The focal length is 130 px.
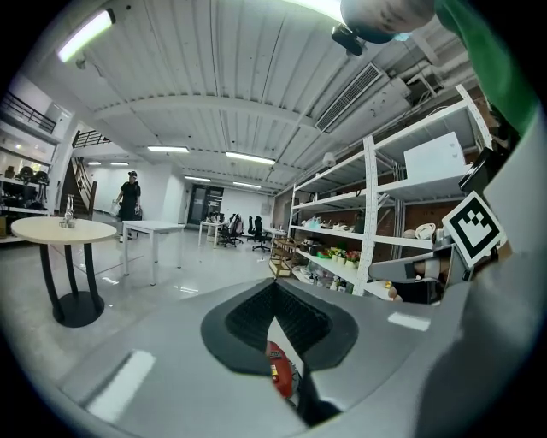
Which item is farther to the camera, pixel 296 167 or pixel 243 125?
pixel 296 167

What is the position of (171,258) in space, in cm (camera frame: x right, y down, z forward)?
(-205.5, 88.3, 217.4)

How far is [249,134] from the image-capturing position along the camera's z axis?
2592mm

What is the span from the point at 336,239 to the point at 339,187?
97.8 centimetres

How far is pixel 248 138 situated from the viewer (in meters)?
2.719

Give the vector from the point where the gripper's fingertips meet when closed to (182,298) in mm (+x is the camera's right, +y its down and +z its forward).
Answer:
(-1046, 907, 1058)

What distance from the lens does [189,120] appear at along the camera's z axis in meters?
2.040

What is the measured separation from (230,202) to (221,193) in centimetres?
54.7

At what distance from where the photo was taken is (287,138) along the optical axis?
2232 mm

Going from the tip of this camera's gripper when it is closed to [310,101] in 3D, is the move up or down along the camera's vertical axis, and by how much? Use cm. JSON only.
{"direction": "up", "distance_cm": 156.1}

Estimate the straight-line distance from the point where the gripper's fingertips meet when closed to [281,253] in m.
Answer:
2.591

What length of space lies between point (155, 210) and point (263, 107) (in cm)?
502.6

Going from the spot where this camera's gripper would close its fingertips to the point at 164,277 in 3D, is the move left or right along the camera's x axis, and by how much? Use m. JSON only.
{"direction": "left", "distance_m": 1.579}

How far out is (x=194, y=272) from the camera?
6.243 feet

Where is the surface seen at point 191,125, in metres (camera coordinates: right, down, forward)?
(-1.757, -1.997, 2.218)

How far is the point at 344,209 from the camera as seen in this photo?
2.050 m

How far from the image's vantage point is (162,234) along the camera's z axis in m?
3.879

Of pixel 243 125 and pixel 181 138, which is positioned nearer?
pixel 243 125

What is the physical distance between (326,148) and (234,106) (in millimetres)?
2172

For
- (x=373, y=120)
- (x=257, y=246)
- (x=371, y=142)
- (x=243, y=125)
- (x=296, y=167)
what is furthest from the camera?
(x=257, y=246)

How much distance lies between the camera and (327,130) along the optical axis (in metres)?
1.815

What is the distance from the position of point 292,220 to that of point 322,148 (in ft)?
6.240

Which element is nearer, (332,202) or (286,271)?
(332,202)

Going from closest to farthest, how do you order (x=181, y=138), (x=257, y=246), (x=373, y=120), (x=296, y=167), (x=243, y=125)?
(x=373, y=120) → (x=243, y=125) → (x=181, y=138) → (x=296, y=167) → (x=257, y=246)

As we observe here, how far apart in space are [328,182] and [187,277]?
2.821 metres

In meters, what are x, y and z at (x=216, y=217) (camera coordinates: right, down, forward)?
(-2.031, 0.071, 4.532)

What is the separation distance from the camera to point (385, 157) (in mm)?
1050
